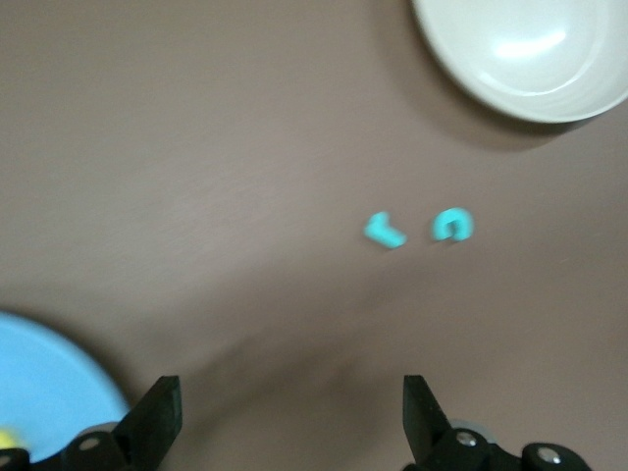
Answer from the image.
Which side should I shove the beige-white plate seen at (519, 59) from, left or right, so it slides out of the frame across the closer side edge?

left

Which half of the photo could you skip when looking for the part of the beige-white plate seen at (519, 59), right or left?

left

